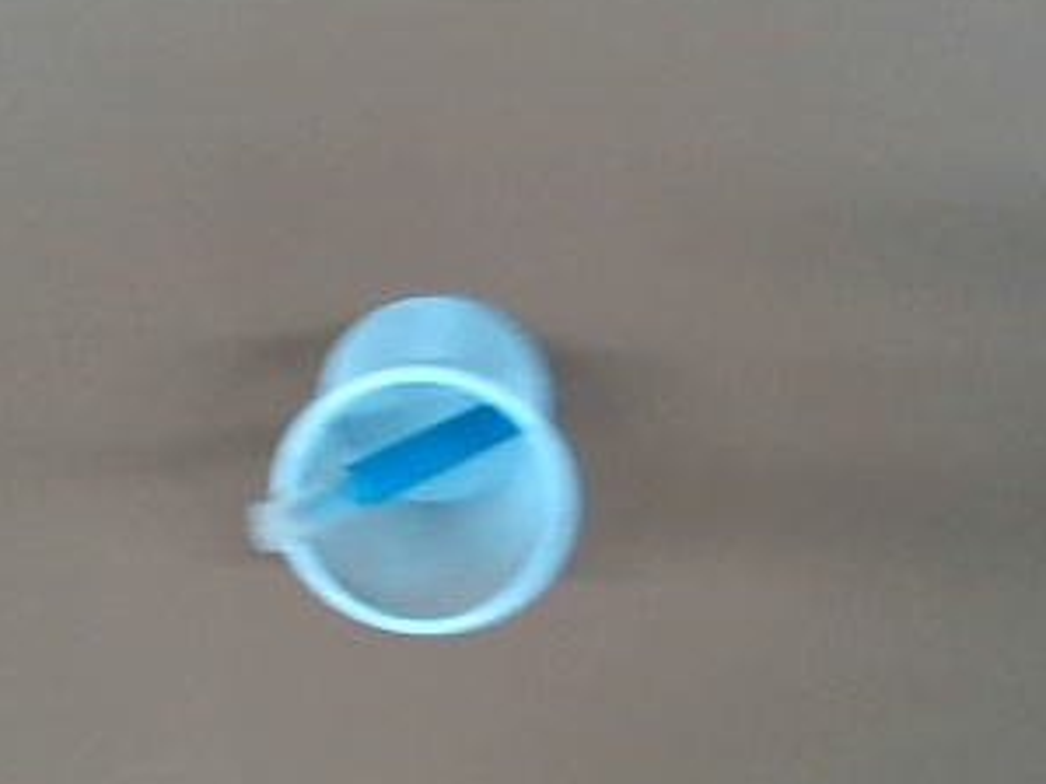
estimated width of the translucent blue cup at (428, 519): 9.3 centimetres
